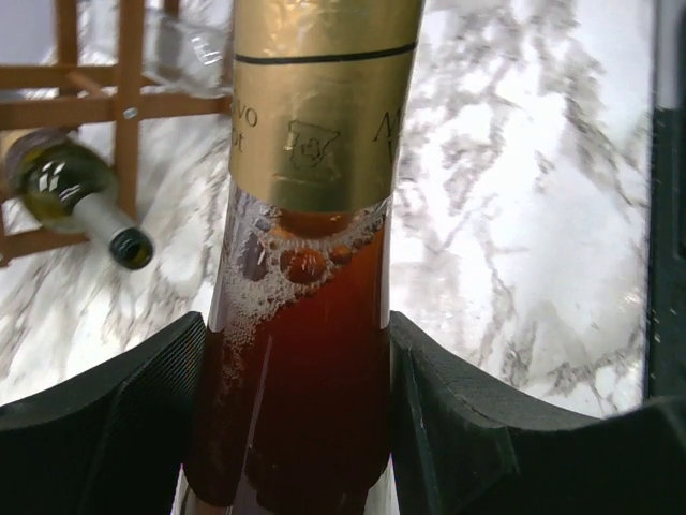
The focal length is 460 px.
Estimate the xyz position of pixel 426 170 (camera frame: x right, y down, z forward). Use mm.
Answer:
(62, -66, 354)

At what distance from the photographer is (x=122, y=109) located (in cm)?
35.9

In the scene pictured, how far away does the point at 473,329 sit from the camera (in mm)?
291

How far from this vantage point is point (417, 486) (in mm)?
97

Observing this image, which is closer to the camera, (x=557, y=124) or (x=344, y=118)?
(x=344, y=118)

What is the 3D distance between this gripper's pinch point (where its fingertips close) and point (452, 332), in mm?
171

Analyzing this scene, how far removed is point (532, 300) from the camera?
288 millimetres

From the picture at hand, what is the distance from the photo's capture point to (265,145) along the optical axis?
3.28 inches

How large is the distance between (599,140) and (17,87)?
47.1 centimetres

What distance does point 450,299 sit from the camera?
0.303 metres

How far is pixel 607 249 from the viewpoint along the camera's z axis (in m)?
0.289

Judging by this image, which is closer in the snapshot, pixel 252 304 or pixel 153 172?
pixel 252 304

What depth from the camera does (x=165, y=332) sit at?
0.390 ft

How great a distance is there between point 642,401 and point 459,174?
0.591 feet

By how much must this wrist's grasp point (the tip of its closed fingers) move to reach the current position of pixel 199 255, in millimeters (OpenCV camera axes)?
(-104, -22, 237)

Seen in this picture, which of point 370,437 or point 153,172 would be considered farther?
point 153,172

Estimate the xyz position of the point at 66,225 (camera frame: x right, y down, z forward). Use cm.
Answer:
(-21.4, -2.5, 34.5)

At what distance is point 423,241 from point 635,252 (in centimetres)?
12.5

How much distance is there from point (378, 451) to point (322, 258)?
52mm

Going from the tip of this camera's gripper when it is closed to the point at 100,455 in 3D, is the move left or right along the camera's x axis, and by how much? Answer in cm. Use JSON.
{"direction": "left", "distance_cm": 2.1}

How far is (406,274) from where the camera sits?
321mm

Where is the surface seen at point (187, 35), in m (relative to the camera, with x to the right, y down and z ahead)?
(-0.135, -0.192, 0.393)

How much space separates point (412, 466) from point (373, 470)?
0.013 metres

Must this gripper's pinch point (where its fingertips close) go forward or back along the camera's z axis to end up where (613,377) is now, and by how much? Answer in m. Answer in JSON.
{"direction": "forward", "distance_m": 0.109}

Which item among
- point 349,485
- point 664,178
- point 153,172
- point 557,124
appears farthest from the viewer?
point 153,172

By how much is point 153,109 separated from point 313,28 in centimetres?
35.8

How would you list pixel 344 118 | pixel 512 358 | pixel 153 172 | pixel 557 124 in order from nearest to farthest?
pixel 344 118, pixel 512 358, pixel 557 124, pixel 153 172
